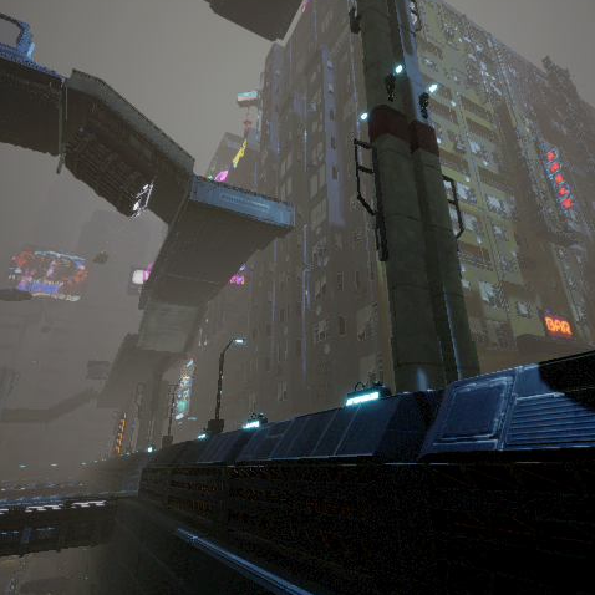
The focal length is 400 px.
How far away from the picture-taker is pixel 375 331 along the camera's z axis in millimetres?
22620

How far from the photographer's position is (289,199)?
34.8 meters

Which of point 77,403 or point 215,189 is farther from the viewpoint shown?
point 77,403

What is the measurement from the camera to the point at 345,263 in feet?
88.3

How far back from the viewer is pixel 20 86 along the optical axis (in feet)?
62.5

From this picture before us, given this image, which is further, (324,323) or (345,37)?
(345,37)

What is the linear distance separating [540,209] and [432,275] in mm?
30265

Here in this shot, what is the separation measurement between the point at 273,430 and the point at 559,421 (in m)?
6.33

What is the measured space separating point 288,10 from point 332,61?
29.8 feet

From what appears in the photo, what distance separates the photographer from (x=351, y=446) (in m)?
5.47

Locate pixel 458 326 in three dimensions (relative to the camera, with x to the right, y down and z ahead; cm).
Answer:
(375, 68, 901)

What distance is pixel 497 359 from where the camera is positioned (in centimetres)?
2777

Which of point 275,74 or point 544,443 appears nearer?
point 544,443

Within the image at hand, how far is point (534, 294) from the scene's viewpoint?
110 ft

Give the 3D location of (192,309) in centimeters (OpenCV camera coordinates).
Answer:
(-974, 99, 3895)

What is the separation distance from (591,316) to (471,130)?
810 inches

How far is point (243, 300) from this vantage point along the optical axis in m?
48.4

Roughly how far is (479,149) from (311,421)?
3642 cm

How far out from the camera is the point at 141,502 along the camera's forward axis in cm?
1800

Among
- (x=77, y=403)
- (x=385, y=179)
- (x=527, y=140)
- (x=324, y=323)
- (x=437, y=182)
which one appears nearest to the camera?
(x=385, y=179)

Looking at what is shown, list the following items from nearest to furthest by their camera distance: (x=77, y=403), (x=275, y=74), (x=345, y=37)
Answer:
(x=345, y=37), (x=275, y=74), (x=77, y=403)

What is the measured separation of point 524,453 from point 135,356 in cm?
4341

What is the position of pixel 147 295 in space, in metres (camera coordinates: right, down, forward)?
(-12.79, -0.29, 36.02)
